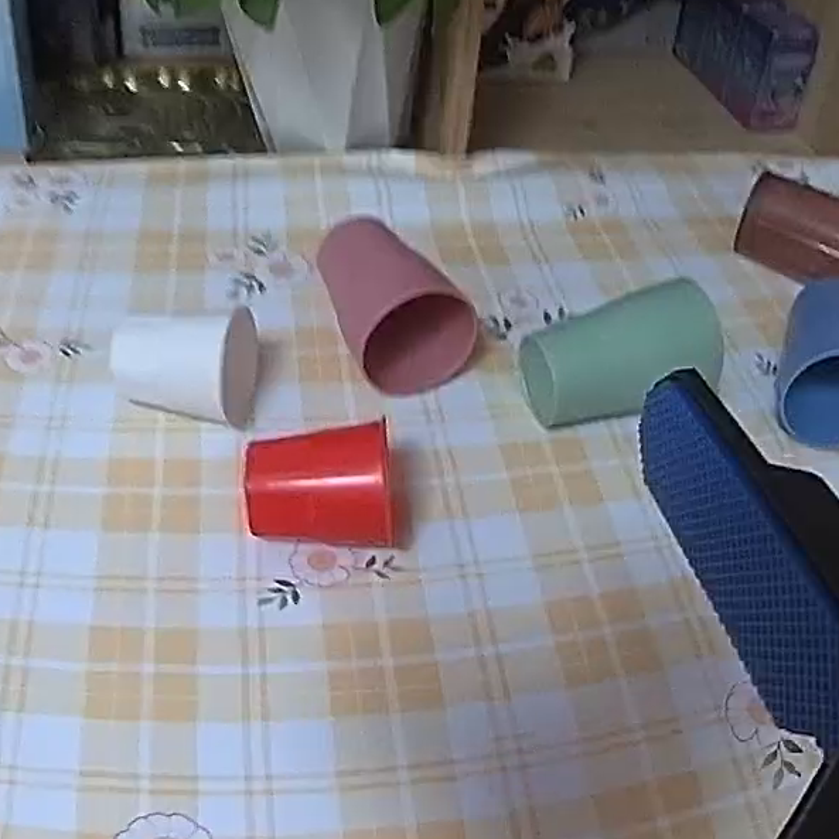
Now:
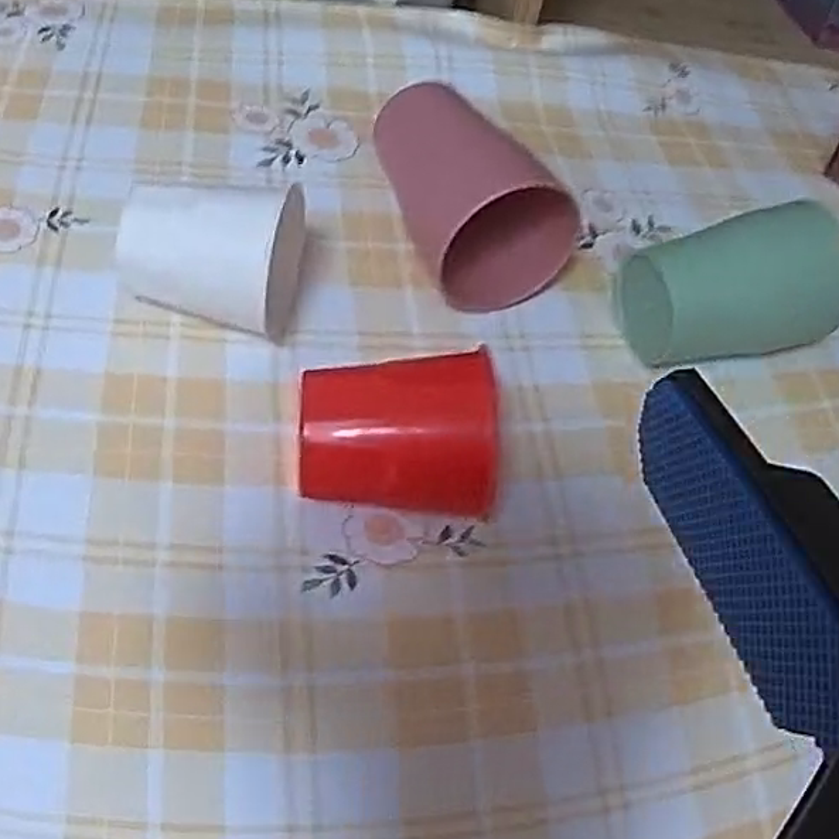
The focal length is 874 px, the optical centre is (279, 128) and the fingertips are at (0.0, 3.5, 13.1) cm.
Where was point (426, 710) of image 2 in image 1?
[354, 691]
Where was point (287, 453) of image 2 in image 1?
[242, 506]
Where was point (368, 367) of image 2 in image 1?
[296, 437]
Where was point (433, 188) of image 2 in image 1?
[356, 302]
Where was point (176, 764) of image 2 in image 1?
[161, 731]
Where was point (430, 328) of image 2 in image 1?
[363, 411]
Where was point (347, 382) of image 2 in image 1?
[279, 450]
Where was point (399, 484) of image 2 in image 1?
[319, 524]
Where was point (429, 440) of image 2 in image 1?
[342, 490]
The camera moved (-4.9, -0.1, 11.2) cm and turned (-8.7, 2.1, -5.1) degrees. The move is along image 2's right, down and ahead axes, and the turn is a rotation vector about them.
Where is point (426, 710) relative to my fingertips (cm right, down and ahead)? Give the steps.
In image 1: (354, 691)
Lens distortion: noticeable, but triangulation still works here
Without the rotation = (354, 691) rotated by (8.7, -2.1, 5.1) degrees = (276, 521)
Shift in y = 521 − 710 = -189 px
Pixels from centre = 521 − 128 = 393 px
Depth = (focal length × move down − pixels from centre × move ahead) / shift = (874 × (-0.1) − 393 × 11.2) / (-189) = (-87.4 − 4401.6) / (-189) = -4489 / (-189) = 23.8 cm
Right of the camera ≈ 4.8 cm
Down from the camera ≈ 19.1 cm
Offset = (right, down, depth) − fingertips = (4.8, 19.1, 23.8) − (0.0, 3.5, 13.1) = (4.8, 15.6, 10.7) cm
Between the fingers? no
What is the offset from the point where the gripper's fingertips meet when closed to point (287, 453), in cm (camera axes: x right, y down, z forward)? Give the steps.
In image 1: (242, 506)
Lens distortion: too large to triangulate
Depth by eye ≈ 32.1 cm
Right of the camera ≈ 0.3 cm
Down from the camera ≈ 12.5 cm
Offset = (right, down, depth) − fingertips = (0.3, 12.5, 32.1) − (0.0, 3.5, 13.1) = (0.3, 9.0, 19.0) cm
Between the fingers? no
